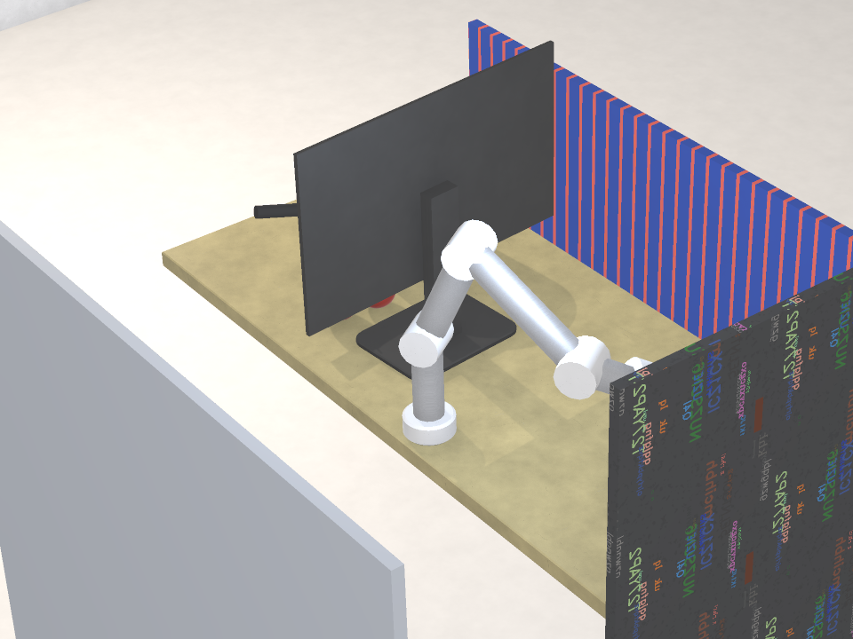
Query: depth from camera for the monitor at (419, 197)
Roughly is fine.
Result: About 3.5 meters
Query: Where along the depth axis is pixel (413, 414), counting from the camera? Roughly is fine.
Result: About 3.5 meters
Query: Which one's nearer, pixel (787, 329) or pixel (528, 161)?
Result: Pixel (787, 329)
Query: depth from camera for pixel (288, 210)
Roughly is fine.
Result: About 3.8 meters
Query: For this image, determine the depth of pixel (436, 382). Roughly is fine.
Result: About 3.4 meters
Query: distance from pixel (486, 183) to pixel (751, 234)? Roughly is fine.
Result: About 0.4 meters
